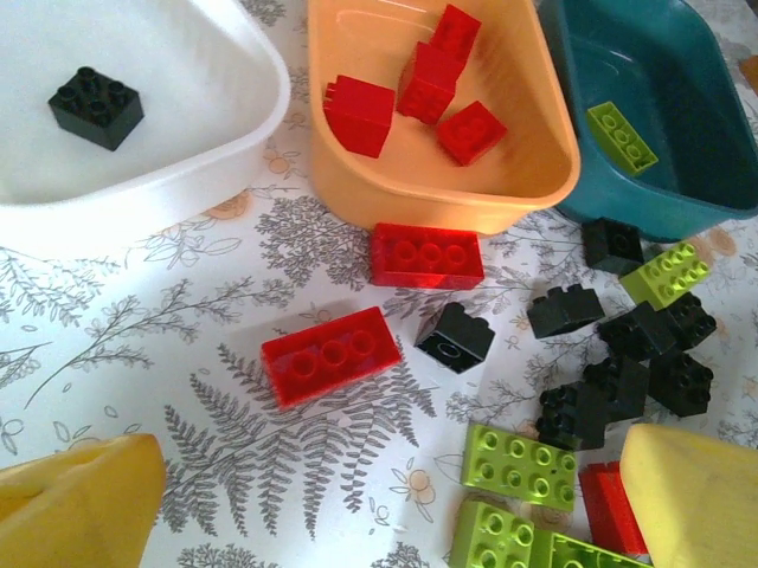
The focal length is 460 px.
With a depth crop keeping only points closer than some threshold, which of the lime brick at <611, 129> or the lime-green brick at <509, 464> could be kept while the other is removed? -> The lime-green brick
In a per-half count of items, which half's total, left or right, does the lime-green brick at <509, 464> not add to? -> Left
